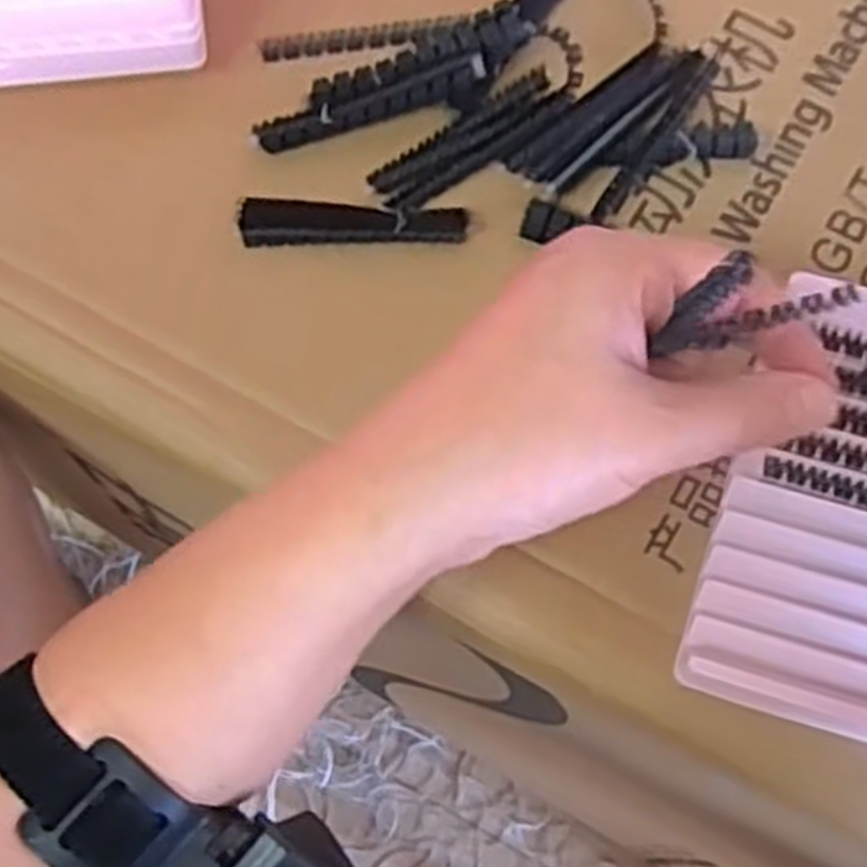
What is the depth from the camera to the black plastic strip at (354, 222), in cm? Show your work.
Edge pixels: (236, 222), (470, 222)
Physical size across the line of sight ≈ 8.1 cm
Size in the image = 470 − 236 = 234 px
Focal length ≈ 1100 px
Depth = focal length × physical size ÷ size in the image = 1100 × 8.1 ÷ 234 = 38.1 cm
